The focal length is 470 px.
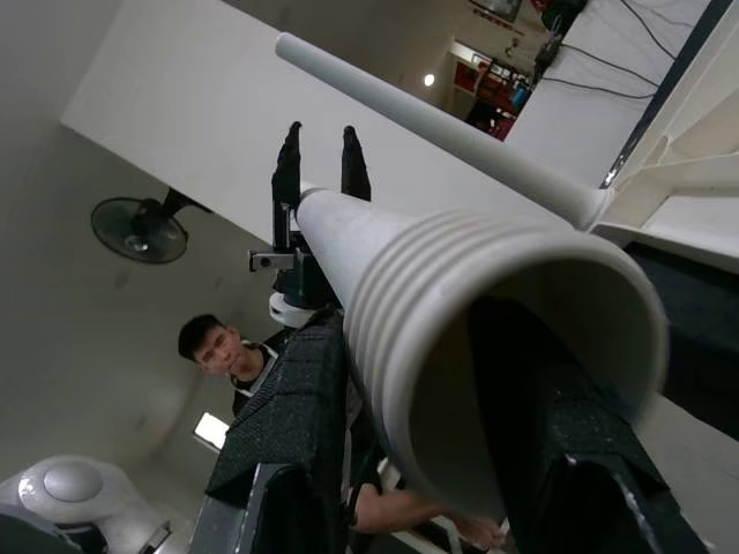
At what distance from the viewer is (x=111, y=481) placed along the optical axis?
341 millimetres

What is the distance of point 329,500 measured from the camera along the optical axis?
0.067 m

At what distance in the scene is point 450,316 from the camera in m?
0.065

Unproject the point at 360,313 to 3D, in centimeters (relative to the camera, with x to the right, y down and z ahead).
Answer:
(-0.2, 0.7, 8.1)

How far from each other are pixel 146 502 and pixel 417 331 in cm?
37.6

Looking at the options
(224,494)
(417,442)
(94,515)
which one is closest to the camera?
(224,494)

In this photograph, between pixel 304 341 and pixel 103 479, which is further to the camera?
pixel 103 479

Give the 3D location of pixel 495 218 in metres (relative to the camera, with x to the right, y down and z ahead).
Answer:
(0.022, -0.009, 0.080)

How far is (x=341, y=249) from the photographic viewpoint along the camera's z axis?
0.110 m

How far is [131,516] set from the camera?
0.326 m

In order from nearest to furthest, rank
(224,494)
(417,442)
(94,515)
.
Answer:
(224,494), (417,442), (94,515)

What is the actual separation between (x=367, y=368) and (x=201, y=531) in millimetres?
31

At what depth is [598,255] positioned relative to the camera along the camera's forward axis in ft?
0.233

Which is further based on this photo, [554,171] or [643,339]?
[554,171]

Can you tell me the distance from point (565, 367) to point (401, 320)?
0.084 ft

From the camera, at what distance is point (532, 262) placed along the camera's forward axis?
0.068 meters

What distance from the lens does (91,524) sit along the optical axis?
12.35 inches

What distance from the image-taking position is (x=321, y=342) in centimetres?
8.2

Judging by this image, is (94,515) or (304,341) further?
(94,515)

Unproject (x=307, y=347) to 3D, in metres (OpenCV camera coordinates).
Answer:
(-0.011, 0.013, 0.081)

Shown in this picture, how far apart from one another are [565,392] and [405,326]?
0.081ft
